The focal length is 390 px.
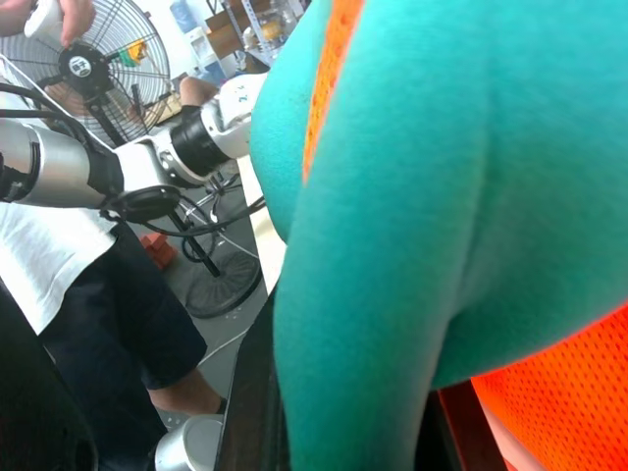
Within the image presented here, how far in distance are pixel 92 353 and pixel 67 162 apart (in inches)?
14.01

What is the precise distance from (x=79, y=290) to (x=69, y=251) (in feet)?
0.257

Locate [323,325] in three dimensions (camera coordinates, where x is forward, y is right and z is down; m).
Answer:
(0.054, 0.002, 0.012)

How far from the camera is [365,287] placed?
0.052 m

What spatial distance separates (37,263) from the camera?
1.634 ft

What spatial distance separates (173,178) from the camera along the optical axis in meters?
0.364

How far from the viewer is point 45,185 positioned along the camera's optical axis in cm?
30.5

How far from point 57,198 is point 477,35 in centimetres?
35.4

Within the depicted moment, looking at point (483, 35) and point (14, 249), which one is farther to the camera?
point (14, 249)

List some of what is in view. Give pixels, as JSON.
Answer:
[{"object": "floor fan", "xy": [99, 69]}]

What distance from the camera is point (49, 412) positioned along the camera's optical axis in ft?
0.655

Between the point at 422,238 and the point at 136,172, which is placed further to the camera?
the point at 136,172

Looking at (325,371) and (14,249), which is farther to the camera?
(14,249)

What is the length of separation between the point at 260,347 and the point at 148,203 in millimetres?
330

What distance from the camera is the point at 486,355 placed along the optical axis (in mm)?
60

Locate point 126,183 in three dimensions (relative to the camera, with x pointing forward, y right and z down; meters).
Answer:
(0.352, -0.167, -0.047)

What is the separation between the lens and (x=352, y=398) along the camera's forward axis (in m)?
0.053

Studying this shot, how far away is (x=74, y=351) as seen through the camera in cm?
53.9
